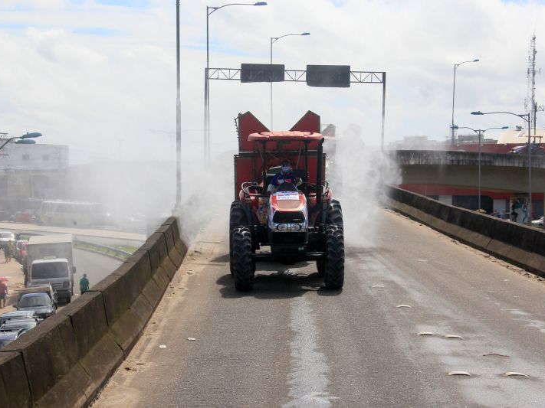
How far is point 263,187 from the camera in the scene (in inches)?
611

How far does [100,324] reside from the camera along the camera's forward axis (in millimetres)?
9212

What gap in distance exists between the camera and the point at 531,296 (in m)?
13.9

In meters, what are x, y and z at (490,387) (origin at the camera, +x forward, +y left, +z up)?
(8.08, -2.39, -2.01)

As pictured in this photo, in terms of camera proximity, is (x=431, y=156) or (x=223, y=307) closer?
(x=223, y=307)

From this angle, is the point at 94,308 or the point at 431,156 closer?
the point at 94,308

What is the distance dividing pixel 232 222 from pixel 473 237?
30.1 ft

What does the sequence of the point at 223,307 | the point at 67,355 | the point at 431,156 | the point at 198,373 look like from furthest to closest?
the point at 431,156, the point at 223,307, the point at 198,373, the point at 67,355

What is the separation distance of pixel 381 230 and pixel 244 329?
1483cm

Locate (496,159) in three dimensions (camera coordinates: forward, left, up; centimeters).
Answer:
(5754, -1741, 346)

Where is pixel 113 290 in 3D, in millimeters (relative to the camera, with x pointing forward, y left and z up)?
(10307, 2201, -1196)

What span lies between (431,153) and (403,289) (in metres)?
41.3

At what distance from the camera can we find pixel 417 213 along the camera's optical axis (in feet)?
96.2

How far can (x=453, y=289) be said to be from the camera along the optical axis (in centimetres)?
1443

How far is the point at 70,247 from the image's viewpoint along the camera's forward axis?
4746 cm

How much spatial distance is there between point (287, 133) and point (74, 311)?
330 inches

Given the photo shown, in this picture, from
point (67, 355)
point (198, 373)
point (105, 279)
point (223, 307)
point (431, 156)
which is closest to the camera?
point (67, 355)

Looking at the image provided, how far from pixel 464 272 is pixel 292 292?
15.3 feet

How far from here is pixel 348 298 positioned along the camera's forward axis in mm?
13438

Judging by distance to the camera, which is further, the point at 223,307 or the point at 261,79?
the point at 261,79

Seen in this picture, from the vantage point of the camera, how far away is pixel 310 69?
179 ft

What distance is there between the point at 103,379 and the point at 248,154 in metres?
9.51

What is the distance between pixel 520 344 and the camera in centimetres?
1008
